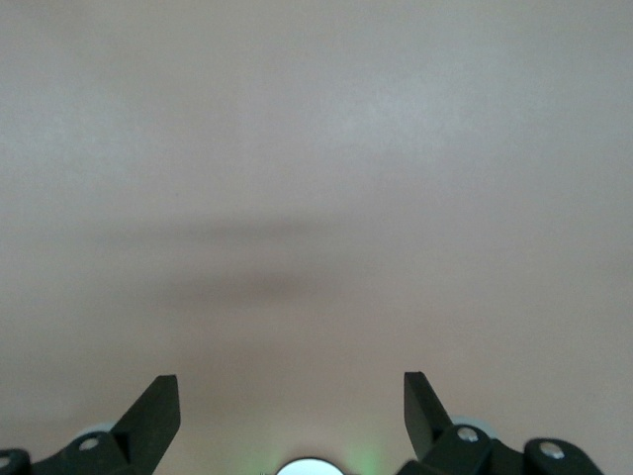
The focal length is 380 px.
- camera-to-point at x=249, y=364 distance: 67 cm
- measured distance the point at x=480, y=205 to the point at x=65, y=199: 67 cm
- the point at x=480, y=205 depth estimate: 60 cm
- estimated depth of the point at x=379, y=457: 70 cm
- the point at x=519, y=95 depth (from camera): 57 cm
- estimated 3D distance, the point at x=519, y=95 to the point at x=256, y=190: 42 cm
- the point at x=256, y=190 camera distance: 61 cm
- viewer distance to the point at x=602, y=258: 61 cm
